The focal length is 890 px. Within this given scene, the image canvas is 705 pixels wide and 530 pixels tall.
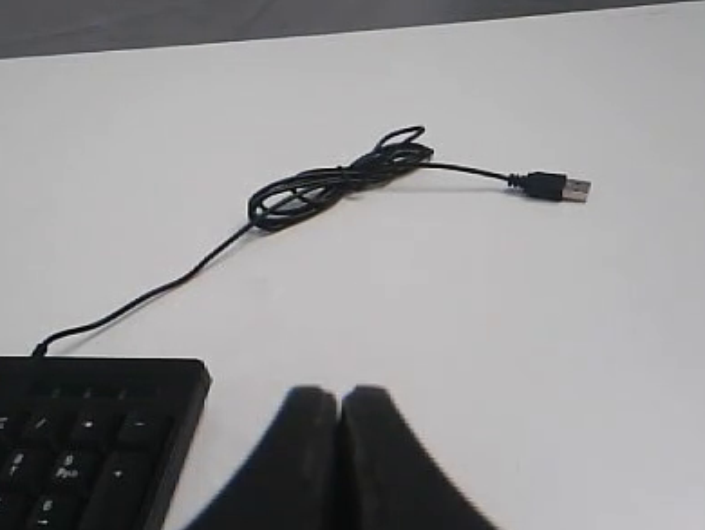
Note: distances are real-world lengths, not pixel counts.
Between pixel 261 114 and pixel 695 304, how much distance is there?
1.038ft

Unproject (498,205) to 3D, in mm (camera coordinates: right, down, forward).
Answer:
(77, -32, 475)

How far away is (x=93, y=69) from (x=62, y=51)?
54.0 centimetres

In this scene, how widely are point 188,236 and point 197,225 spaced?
1.1cm

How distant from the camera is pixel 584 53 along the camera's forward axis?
0.62 meters

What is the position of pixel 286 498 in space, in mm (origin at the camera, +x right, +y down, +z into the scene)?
(-6, 22, 85)

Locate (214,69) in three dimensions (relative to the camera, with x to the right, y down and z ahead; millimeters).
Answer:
(-105, -148, 672)

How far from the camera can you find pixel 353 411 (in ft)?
0.35

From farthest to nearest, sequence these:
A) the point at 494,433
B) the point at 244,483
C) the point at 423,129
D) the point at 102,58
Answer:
1. the point at 102,58
2. the point at 423,129
3. the point at 494,433
4. the point at 244,483

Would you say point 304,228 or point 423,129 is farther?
point 423,129

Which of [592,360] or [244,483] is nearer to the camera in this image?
[244,483]

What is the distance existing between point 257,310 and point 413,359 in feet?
0.27

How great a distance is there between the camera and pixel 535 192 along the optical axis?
47.5 centimetres

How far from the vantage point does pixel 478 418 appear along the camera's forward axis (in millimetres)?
354

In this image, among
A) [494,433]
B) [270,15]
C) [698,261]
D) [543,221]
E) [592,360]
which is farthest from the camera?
[270,15]

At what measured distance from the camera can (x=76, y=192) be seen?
53.9 centimetres

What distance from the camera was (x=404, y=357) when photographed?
386mm

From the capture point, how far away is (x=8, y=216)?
524 mm

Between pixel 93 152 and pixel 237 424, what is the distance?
28.4 cm

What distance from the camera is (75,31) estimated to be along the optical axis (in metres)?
1.17

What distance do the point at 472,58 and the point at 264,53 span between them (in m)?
0.16

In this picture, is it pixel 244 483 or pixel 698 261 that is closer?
pixel 244 483

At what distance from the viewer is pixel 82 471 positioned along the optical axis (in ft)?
1.06
